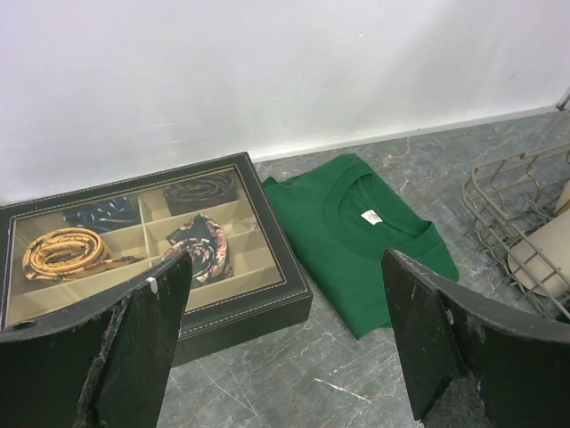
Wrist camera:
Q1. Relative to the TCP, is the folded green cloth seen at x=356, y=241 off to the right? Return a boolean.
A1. true

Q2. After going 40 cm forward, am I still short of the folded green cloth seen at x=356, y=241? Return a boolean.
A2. false

